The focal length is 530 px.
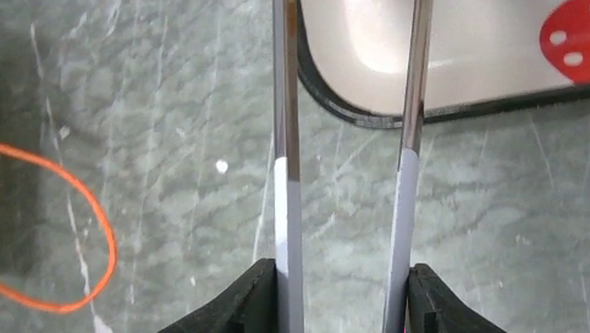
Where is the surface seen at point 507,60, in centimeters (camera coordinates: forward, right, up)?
(19.8, 8.2, 4.1)

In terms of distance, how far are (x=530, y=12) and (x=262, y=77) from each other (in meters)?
0.123

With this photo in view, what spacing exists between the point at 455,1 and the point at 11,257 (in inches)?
12.80

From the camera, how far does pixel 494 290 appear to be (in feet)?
0.701

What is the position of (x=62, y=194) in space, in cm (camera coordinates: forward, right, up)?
(33.9, -13.8, -1.8)

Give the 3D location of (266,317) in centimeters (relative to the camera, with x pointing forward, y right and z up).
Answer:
(11.9, -0.6, -3.4)

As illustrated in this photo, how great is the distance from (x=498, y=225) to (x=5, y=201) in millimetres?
313

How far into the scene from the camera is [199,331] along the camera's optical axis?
9.5 centimetres

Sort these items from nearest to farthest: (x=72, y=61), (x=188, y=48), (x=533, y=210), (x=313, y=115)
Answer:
(x=533, y=210) → (x=313, y=115) → (x=188, y=48) → (x=72, y=61)

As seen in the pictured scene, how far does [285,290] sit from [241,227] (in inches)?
5.80

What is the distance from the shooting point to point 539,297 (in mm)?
204

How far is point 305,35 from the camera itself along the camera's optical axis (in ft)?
0.751

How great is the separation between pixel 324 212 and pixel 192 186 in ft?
0.256

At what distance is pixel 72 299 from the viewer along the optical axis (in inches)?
13.73

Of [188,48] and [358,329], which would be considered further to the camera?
[188,48]

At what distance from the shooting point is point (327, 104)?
0.225 m

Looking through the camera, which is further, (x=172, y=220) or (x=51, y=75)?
(x=51, y=75)

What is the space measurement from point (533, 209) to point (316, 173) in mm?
98

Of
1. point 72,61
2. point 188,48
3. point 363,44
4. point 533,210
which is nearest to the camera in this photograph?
point 533,210

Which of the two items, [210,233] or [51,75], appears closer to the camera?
[210,233]

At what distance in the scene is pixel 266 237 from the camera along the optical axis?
10.60 inches

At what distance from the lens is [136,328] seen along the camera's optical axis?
0.324 m

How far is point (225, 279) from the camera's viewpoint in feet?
0.938
